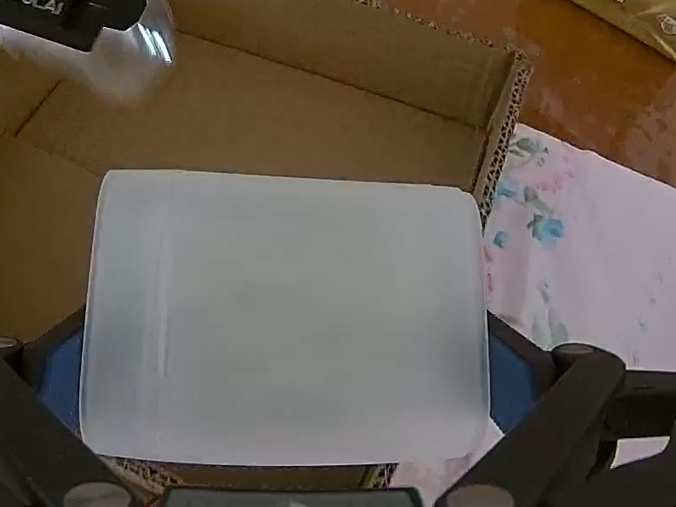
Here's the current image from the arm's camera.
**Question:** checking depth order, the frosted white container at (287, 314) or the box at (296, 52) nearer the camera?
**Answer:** The frosted white container.

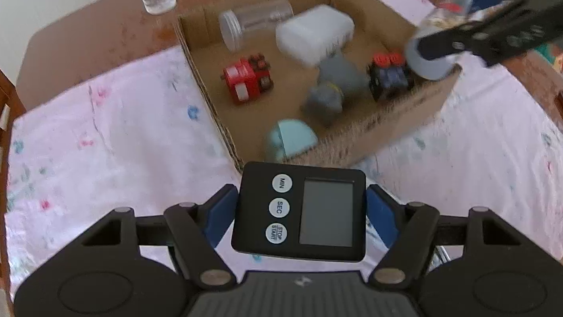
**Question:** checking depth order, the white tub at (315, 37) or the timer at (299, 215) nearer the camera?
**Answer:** The timer.

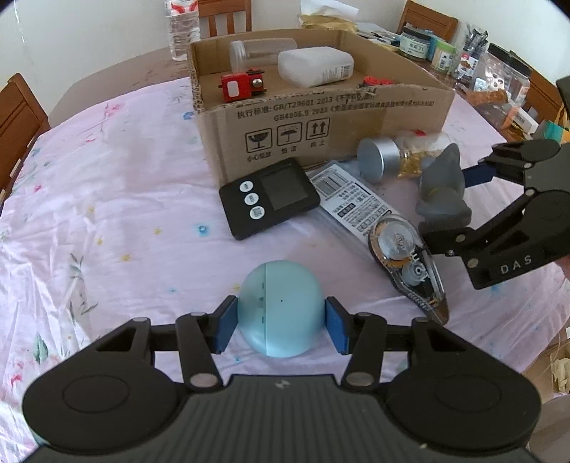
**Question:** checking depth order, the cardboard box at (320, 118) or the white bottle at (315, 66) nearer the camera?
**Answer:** The cardboard box.

